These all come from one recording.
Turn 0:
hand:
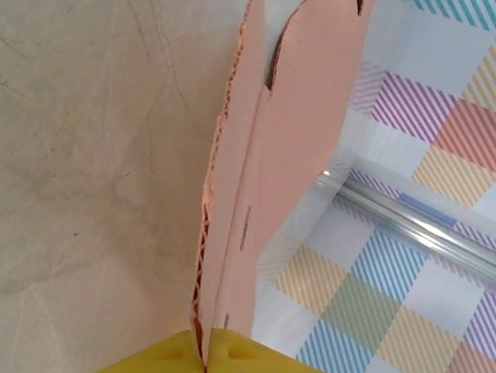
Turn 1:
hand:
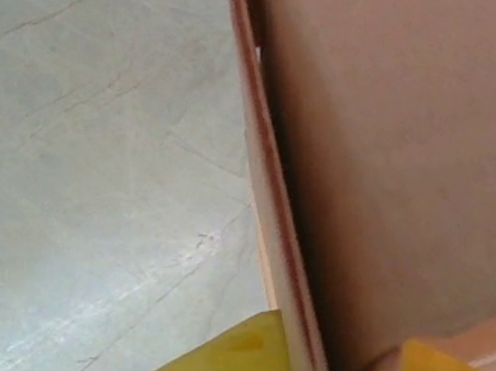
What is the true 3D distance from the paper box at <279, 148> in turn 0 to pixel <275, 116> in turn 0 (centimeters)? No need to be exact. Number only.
4
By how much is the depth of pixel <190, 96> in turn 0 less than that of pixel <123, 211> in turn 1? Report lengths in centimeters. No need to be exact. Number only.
8
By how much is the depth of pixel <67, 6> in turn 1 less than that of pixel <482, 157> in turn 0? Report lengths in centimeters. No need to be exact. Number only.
35
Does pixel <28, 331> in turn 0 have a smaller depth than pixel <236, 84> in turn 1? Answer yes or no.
yes
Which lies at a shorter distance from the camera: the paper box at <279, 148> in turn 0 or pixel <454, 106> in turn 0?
paper box at <279, 148> in turn 0
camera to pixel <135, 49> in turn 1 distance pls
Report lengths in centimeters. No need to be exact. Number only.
22
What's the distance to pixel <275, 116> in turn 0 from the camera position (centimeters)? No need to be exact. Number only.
23
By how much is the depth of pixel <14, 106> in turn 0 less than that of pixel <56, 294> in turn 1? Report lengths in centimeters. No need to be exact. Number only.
14
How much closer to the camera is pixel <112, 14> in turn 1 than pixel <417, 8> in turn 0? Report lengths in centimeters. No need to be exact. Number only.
23
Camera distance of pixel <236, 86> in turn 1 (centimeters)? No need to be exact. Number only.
25
